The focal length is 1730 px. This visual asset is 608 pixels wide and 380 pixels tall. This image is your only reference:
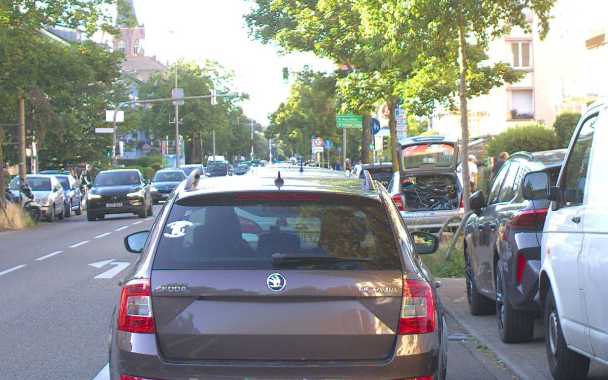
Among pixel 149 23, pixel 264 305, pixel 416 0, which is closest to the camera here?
pixel 264 305

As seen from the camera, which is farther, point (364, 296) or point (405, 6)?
point (405, 6)

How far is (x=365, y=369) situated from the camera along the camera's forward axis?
808cm

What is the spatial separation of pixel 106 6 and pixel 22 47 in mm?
5055

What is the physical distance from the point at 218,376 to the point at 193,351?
183 mm

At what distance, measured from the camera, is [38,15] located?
149 ft

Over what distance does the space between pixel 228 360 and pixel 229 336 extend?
0.42 feet

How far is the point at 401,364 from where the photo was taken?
8112 millimetres

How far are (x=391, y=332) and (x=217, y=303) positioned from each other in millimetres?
821

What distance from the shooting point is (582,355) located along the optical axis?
11.6 m

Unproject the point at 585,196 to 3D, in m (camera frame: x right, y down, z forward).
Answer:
(1.86, 0.05, 11.48)

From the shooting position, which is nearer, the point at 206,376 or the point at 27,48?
the point at 206,376

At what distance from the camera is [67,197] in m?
53.8

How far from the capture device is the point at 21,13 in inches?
1725

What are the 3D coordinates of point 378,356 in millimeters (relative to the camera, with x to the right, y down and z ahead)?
(349, 776, 8122)

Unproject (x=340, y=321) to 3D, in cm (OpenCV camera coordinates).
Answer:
(17, 61, 808)

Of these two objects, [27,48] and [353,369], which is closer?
[353,369]

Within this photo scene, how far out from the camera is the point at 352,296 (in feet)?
26.5

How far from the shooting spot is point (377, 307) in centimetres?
810

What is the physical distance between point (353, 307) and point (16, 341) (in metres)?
7.27

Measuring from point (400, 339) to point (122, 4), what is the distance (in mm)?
37943

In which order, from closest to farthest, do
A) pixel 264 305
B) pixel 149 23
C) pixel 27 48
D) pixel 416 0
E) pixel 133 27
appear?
pixel 264 305 → pixel 416 0 → pixel 27 48 → pixel 149 23 → pixel 133 27

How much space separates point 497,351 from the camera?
46.8ft
